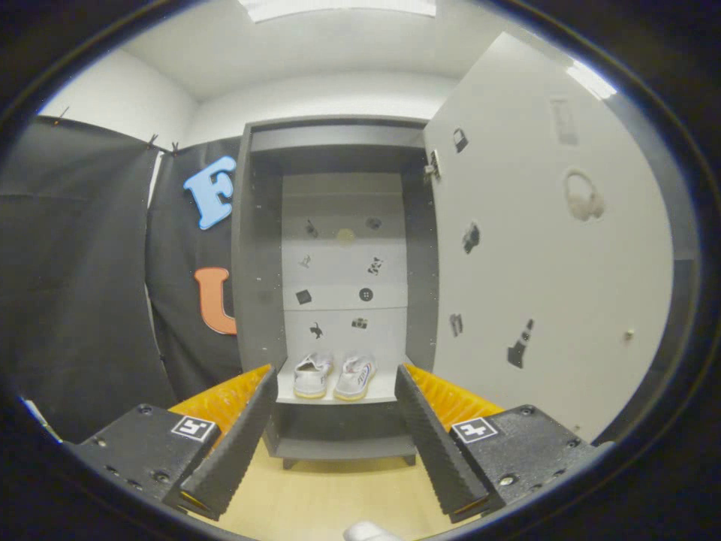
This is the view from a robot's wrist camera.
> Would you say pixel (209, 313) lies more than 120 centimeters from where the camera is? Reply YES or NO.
NO
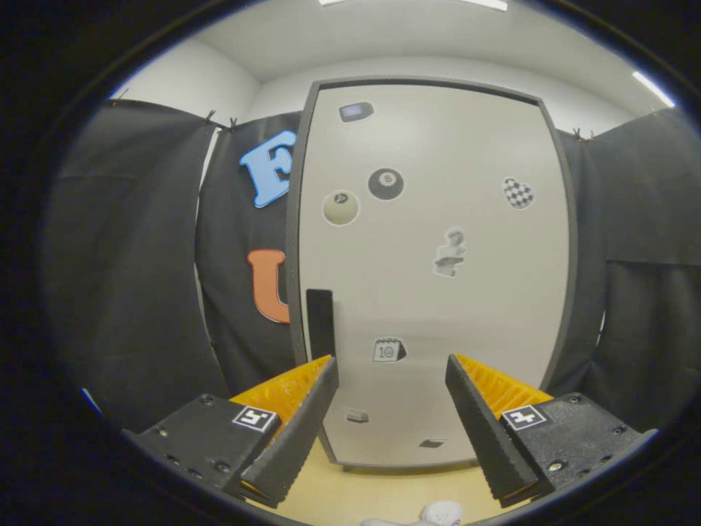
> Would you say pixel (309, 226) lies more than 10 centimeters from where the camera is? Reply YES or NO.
YES
